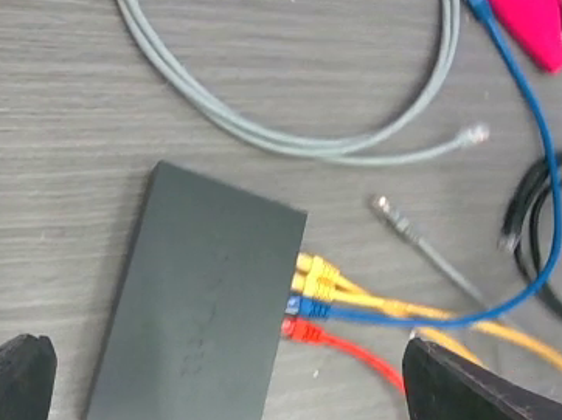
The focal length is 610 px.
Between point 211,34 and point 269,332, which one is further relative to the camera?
point 211,34

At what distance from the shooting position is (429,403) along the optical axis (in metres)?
0.13

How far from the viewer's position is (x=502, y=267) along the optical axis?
0.48 m

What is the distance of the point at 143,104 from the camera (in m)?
0.39

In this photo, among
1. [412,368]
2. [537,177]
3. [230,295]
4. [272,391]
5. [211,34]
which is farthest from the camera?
[537,177]

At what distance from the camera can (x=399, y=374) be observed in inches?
16.49

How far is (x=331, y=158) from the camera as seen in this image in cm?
43.0

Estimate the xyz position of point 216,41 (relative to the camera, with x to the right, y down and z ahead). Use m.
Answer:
(-0.044, -0.112, 0.419)

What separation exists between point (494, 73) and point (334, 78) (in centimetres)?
14.8

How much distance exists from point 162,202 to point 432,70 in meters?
0.25

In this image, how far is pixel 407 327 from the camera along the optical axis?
1.411 ft

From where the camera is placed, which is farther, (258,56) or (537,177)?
(537,177)

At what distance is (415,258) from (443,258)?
0.080 ft

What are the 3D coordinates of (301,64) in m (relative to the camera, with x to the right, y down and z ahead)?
(0.014, -0.101, 0.442)

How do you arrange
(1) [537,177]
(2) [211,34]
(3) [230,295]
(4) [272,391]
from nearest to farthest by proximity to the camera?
(3) [230,295]
(4) [272,391]
(2) [211,34]
(1) [537,177]

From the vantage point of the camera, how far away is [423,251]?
0.45 metres

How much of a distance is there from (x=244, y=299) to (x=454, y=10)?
0.29 m

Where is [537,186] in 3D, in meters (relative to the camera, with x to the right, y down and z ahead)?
(0.203, -0.017, 0.499)

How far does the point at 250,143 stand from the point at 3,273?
0.17 meters

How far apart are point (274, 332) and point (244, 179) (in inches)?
4.12

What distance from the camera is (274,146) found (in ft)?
1.35

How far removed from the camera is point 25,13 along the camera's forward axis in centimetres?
37.1

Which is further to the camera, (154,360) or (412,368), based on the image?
(154,360)
